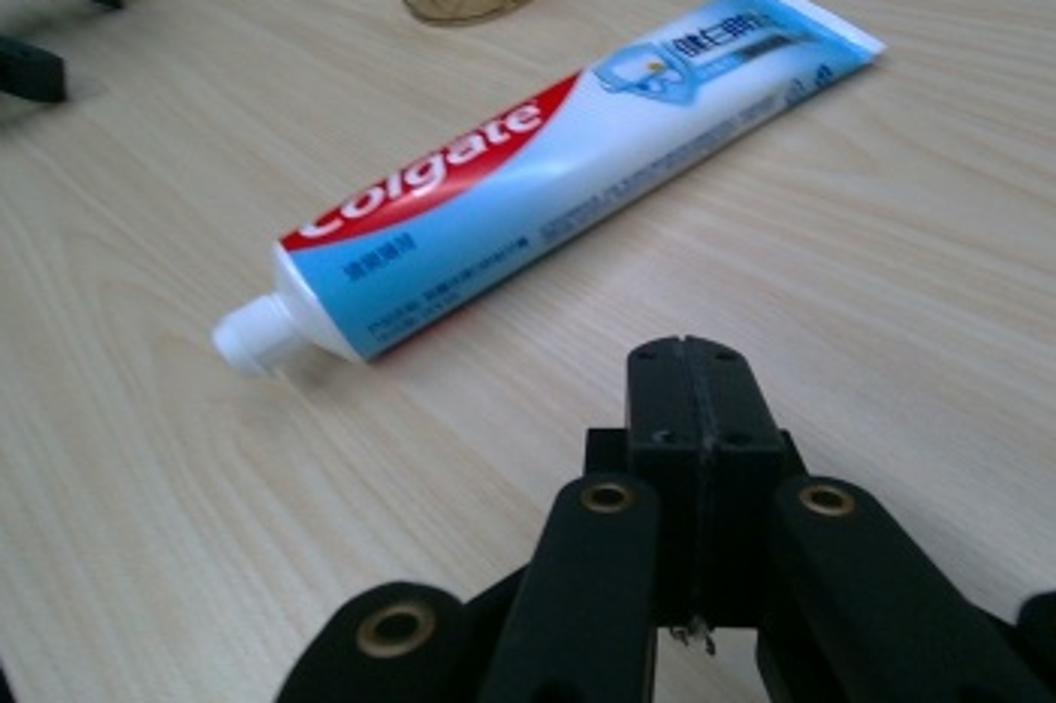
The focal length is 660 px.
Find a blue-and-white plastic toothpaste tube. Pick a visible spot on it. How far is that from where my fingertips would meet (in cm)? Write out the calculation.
Where the fingertips would meet: pixel (666, 379), depth ≈ 11.2 cm
Blue-and-white plastic toothpaste tube: pixel (463, 215), depth ≈ 16.7 cm
Forward = object depth - fingertip depth = 16.7 - 11.2 = 5.5 cm
Right of the fingertips ≈ -4.7 cm
Down from the fingertips ≈ -3.8 cm
Total distance = sqrt(forward^2 + right^2 + down^2) = sqrt(5.5^2 + (-4.7)^2 + (-3.8)^2) = 8.2 cm
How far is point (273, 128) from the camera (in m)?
0.256
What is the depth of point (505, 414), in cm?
16.5
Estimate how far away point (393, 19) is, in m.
0.285
